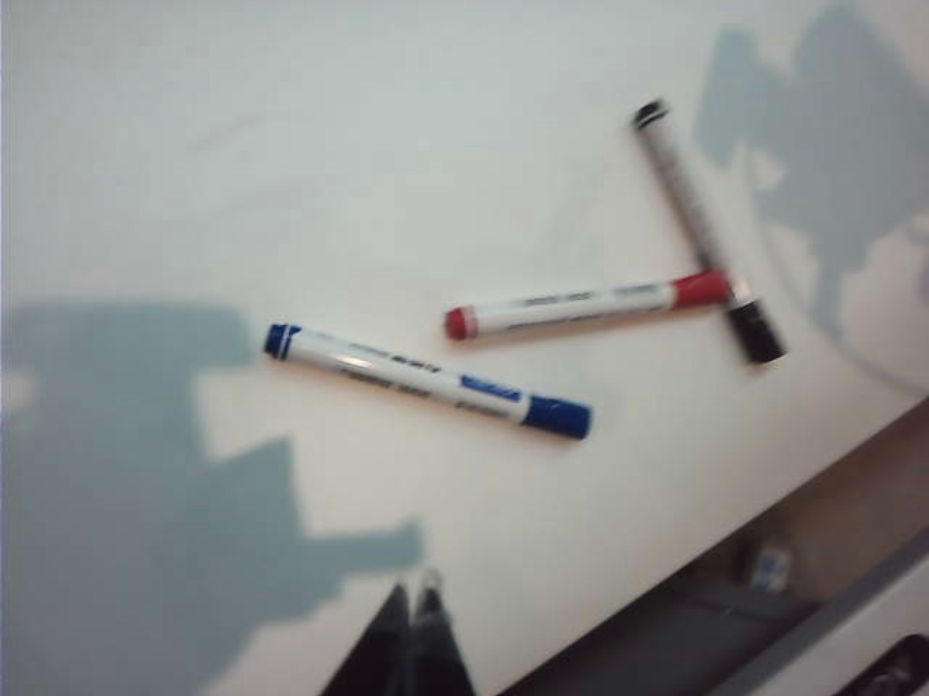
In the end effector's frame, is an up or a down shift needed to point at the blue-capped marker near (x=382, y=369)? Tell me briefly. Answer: You'd move down.
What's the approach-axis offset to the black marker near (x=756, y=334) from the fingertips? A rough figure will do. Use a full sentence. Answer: The gripper's remaining advance to be level with the black marker near (x=756, y=334) is 0.23 m.
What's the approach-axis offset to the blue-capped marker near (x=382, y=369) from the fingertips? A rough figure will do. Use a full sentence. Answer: The gripper's remaining advance to be level with the blue-capped marker near (x=382, y=369) is 0.17 m.
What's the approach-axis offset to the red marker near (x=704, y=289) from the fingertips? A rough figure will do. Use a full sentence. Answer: The gripper's remaining advance to be level with the red marker near (x=704, y=289) is 0.24 m.
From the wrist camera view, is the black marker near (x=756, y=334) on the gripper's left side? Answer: No.
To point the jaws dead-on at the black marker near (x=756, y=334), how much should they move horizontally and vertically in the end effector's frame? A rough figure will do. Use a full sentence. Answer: The gripper should go 0.15 m to the right and 0.08 m down.
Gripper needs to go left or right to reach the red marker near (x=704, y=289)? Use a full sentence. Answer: Relative to my fingers, the red marker near (x=704, y=289) is on my right.
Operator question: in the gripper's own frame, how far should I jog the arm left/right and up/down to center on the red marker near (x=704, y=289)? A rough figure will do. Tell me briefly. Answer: Shift 0.12 m to the right and 0.05 m down.
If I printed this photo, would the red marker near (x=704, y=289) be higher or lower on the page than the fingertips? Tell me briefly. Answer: In the photo, the red marker near (x=704, y=289) appears higher than the fingertips.
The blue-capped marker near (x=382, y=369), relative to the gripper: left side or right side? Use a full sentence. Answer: To reach the blue-capped marker near (x=382, y=369), the hand has to go left.
